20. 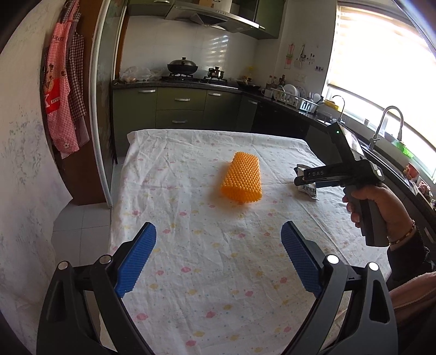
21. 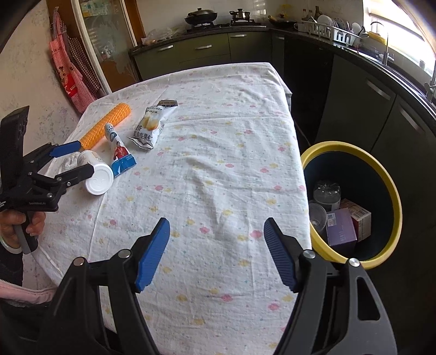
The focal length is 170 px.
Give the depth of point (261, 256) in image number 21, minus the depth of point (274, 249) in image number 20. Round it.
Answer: -8cm
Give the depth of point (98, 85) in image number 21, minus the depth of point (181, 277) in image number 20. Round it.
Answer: 62cm
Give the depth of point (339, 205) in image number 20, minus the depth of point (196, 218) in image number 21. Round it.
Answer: 16cm
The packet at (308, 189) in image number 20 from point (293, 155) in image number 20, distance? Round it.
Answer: approximately 22cm
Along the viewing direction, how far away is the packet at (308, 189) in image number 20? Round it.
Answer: approximately 32cm
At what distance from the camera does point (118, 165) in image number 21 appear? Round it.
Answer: approximately 21cm
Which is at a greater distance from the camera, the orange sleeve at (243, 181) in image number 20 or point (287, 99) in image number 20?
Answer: point (287, 99) in image number 20
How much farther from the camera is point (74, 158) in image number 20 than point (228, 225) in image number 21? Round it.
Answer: 59cm
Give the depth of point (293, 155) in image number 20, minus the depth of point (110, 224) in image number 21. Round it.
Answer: 33cm
